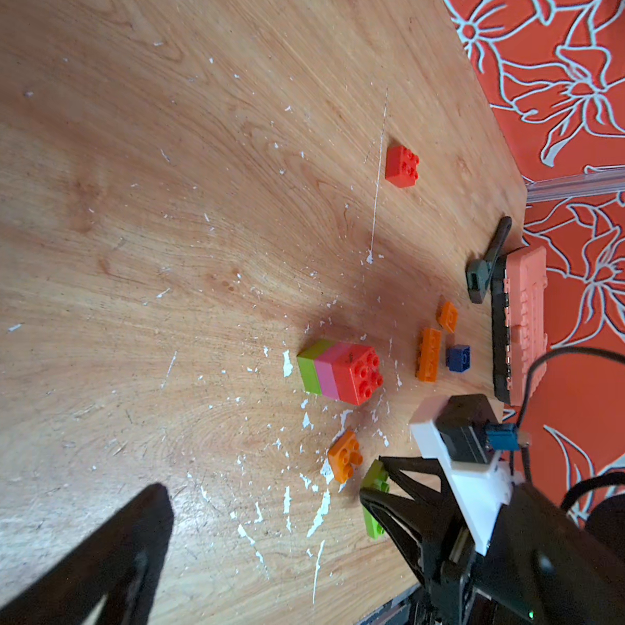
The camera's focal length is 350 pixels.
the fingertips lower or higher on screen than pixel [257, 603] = higher
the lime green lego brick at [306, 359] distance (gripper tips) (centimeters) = 18.9
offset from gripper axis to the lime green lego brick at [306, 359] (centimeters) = left 2.5, down 7.7
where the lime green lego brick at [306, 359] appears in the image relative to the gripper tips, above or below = above
